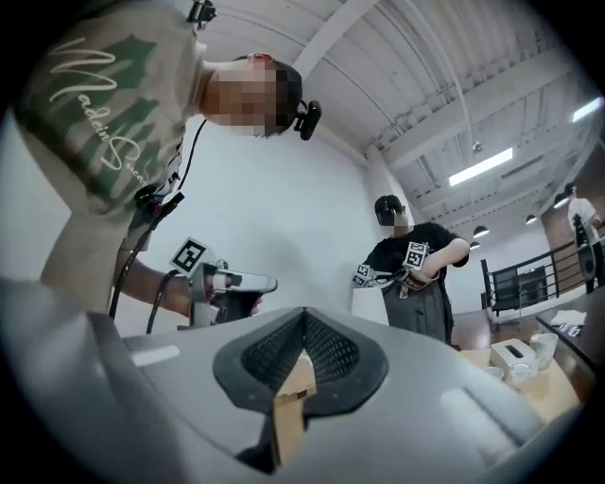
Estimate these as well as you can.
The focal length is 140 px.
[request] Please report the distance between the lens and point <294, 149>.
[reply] 103.8 cm.
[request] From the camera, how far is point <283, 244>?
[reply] 73.8 cm.
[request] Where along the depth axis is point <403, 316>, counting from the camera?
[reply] 48.8 cm.
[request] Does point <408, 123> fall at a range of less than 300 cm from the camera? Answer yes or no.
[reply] Yes.
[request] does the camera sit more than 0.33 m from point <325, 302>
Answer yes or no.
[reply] Yes.
